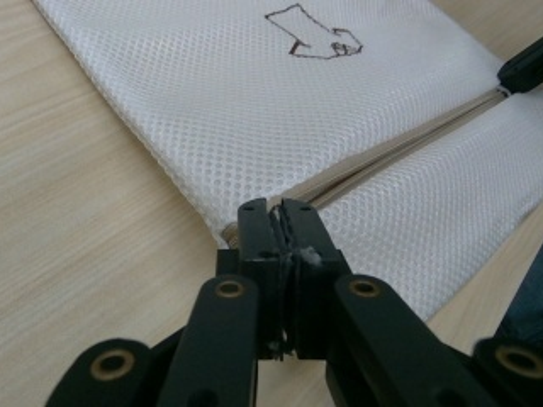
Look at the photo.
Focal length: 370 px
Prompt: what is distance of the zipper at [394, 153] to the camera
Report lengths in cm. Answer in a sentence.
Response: From the viewpoint of this photo, the zipper at [394, 153] is 21.2 centimeters away.

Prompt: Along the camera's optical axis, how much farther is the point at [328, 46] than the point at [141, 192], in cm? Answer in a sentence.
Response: Compared with the point at [141, 192], the point at [328, 46] is farther from the lens by 9.2 centimeters.

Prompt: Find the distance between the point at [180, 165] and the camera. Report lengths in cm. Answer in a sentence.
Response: The image puts the point at [180, 165] at a depth of 16.4 centimeters.

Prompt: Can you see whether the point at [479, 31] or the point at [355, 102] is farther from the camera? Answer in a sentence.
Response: Between the point at [479, 31] and the point at [355, 102], the greater distance from the camera belongs to the point at [479, 31].

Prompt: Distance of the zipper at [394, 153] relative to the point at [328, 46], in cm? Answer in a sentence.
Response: The point at [328, 46] and the zipper at [394, 153] sit about 9.7 centimeters from each other.

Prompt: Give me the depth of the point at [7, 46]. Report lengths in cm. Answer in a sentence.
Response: The point at [7, 46] is at a depth of 18.0 centimeters.

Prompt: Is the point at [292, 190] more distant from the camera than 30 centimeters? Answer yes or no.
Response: no

